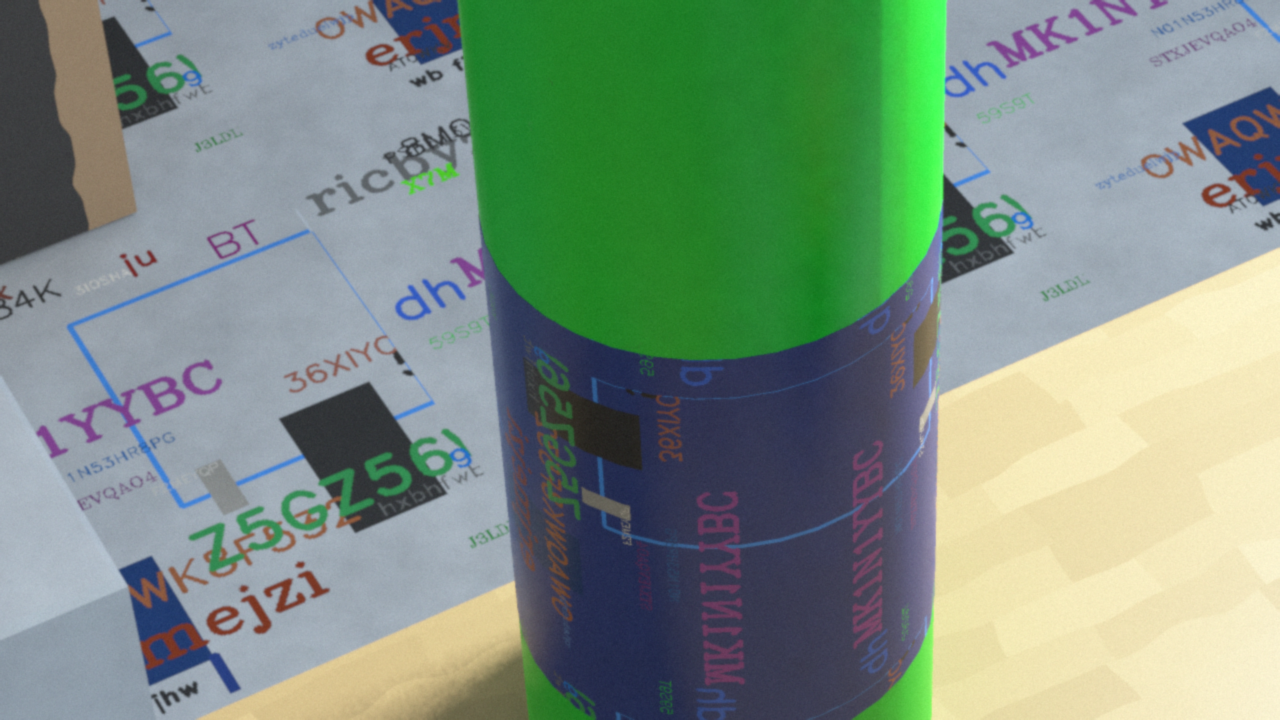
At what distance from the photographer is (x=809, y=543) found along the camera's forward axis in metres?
0.745

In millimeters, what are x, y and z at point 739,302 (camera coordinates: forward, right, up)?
(694, 18, 10)

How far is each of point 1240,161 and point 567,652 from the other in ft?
5.084

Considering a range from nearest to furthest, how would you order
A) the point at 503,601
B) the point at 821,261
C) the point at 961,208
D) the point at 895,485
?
1. the point at 821,261
2. the point at 895,485
3. the point at 503,601
4. the point at 961,208

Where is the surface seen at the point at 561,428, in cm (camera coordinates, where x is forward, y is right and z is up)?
(73.3, -1.5, -1.3)

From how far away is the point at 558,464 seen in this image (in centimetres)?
74.2

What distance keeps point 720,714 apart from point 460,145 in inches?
61.34

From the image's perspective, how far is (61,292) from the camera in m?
2.245

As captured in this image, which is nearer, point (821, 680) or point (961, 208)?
point (821, 680)

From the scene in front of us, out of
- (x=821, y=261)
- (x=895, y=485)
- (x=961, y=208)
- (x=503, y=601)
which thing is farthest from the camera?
(x=961, y=208)

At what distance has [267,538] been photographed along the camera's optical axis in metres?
2.105

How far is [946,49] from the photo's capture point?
2.359 meters

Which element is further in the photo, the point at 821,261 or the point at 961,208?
the point at 961,208

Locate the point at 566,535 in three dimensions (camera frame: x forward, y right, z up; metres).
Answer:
(0.756, -0.014, -0.034)

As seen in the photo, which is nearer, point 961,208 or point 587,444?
point 587,444

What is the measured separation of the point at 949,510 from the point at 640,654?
0.136 meters

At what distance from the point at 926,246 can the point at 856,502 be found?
0.056 metres

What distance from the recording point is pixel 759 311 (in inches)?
27.41

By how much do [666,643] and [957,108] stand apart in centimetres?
158.3

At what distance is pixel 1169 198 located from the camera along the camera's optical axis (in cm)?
226.1

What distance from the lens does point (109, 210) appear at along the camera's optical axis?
227.2 cm

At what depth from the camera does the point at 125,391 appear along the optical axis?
7.175 feet

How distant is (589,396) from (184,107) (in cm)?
166.1
